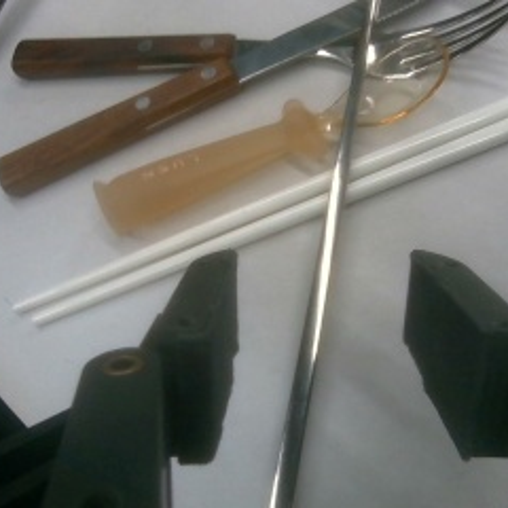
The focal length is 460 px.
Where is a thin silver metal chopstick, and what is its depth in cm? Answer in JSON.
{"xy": [307, 356], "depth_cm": 13.9}
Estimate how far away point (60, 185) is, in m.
0.18
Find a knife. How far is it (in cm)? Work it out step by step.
Position in the image: (37, 164)
Edge pixels: (174, 78), (190, 113)
Size in the image = √((190 - 174)² + (113 - 78)²) = 38 px
True size ≈ 1.4 cm
Distance = focal length × true size / size in the image = 460 × 1.4 / 38 = 16.9 cm
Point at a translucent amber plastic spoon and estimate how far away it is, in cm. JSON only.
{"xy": [161, 187], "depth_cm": 15.1}
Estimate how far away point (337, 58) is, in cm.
17.8
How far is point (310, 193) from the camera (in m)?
0.16
